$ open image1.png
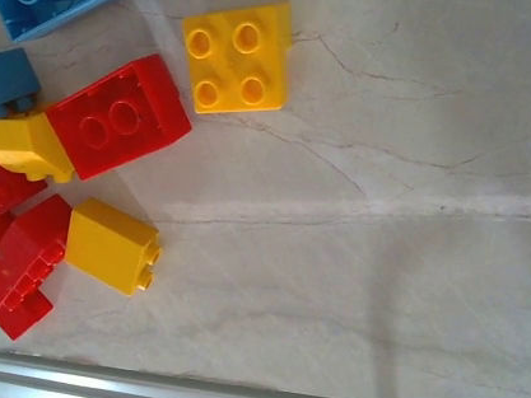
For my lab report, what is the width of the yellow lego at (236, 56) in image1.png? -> approximately 3.2 centimeters
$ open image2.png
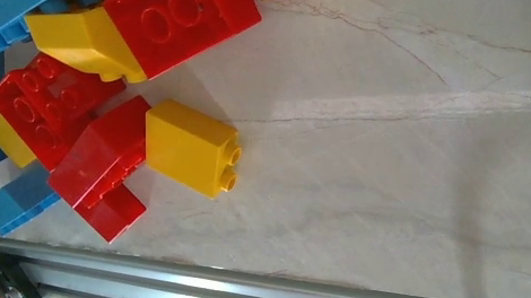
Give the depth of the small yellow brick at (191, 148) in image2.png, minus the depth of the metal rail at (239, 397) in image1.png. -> -6.9 centimeters
